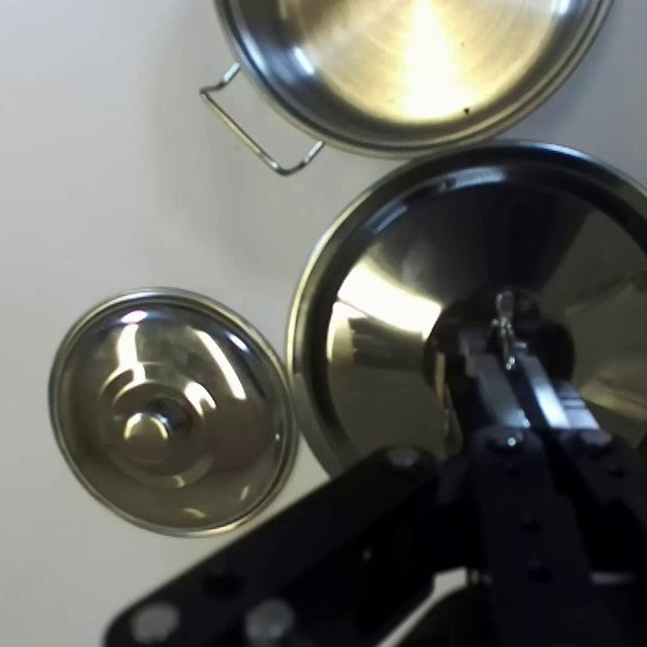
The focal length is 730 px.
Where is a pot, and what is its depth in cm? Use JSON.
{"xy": [419, 58], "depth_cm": 21.0}
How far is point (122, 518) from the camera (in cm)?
27.8
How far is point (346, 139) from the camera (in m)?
0.188
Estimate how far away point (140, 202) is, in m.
0.242
